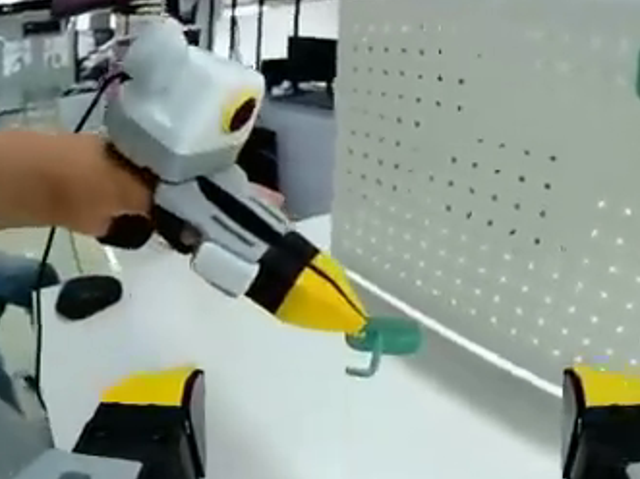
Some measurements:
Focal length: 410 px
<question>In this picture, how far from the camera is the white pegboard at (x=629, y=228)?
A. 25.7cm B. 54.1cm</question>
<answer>A. 25.7cm</answer>
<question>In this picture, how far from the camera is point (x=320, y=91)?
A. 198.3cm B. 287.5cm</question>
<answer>B. 287.5cm</answer>
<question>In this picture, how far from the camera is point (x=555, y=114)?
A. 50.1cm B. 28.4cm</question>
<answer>B. 28.4cm</answer>
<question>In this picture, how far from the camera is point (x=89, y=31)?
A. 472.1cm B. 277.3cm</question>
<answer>A. 472.1cm</answer>
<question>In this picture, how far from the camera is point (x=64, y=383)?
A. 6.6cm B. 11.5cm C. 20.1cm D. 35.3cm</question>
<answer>D. 35.3cm</answer>
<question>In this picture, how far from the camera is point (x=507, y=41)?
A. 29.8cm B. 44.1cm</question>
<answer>A. 29.8cm</answer>
